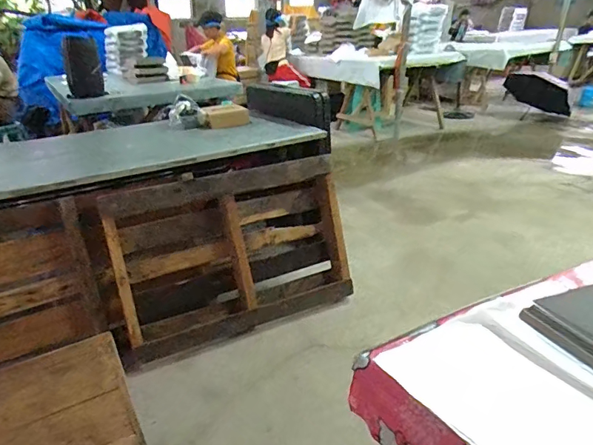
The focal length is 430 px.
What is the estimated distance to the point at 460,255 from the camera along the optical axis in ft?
7.750

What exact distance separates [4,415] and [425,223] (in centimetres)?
237.4

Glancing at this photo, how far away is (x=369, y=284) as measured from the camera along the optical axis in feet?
6.817

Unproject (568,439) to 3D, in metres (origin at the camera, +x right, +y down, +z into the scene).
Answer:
(0.317, 0.254, 0.535)

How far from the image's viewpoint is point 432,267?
88.24 inches

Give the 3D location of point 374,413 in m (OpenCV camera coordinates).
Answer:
(0.111, 0.274, 0.625)

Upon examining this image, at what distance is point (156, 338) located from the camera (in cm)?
164.3

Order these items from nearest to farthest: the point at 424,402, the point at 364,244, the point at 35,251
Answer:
the point at 424,402 → the point at 35,251 → the point at 364,244

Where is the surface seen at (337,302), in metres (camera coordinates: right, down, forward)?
(0.182, 0.366, 1.981)

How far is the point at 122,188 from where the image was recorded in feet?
5.239

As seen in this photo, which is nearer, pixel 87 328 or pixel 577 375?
pixel 577 375

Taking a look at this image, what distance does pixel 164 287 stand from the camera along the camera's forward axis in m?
1.702

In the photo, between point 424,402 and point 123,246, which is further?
point 123,246

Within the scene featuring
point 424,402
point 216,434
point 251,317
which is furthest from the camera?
point 251,317

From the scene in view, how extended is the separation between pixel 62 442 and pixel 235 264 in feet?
3.414

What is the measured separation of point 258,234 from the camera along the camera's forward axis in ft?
6.186

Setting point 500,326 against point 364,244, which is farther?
point 364,244

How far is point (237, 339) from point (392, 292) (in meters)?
0.768

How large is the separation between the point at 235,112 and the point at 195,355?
1.239 meters

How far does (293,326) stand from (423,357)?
4.211 ft

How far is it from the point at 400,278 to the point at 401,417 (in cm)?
161.0

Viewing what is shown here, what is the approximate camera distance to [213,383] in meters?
1.550

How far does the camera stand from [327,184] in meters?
1.915
